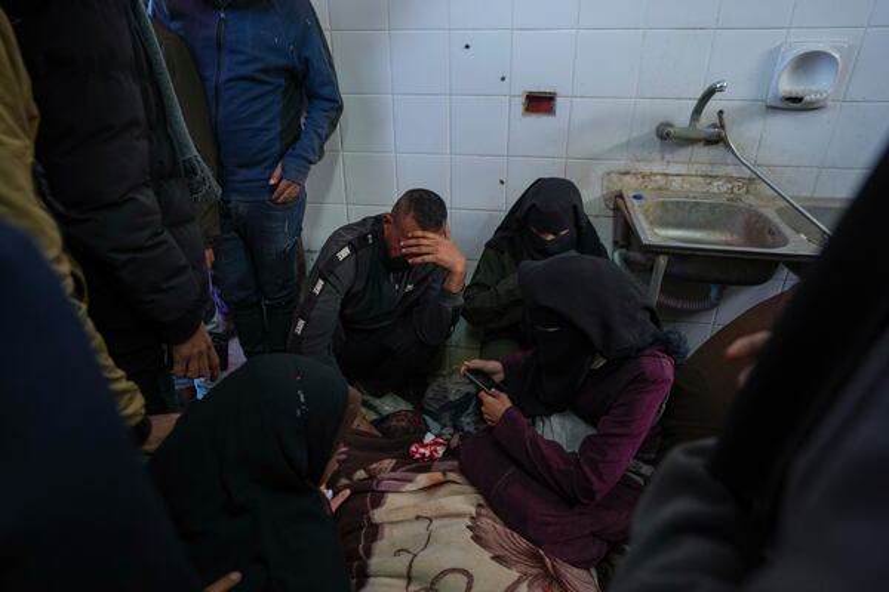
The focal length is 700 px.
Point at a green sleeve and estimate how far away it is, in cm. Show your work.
Pixel: (494, 292)
Endpoints: (489, 327), (498, 252)
Span in the image = sqrt((498 - 489)^2 + (327 - 252)^2) = 76 px
True span: about 27.5 cm
Depth = focal length * true span / span in the image = 700 * 27.5 / 76 = 253.3 cm
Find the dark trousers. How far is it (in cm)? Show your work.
Pixel: (260, 270)
Endpoints: (260, 200), (261, 352)
Span in the image = sqrt((261 - 260)^2 + (352 - 200)^2) = 152 px
True span: about 56.0 cm
Depth = focal length * true span / span in the image = 700 * 56.0 / 152 = 257.9 cm
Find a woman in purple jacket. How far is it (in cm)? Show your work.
Pixel: (572, 410)
Endpoints: (551, 552), (596, 259)
Span in the image = sqrt((596 - 551)^2 + (552 - 259)^2) = 296 px
True span: about 73.5 cm
Depth = focal length * true span / span in the image = 700 * 73.5 / 296 = 173.8 cm
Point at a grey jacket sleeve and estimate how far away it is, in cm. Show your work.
Pixel: (322, 308)
Endpoints: (307, 355), (335, 255)
Span in the image = sqrt((335 - 307)^2 + (355 - 255)^2) = 104 px
True span: about 32.4 cm
Depth = focal length * true span / span in the image = 700 * 32.4 / 104 = 218.1 cm
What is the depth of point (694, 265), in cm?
223.6
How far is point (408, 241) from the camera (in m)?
2.210
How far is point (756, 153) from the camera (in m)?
2.441
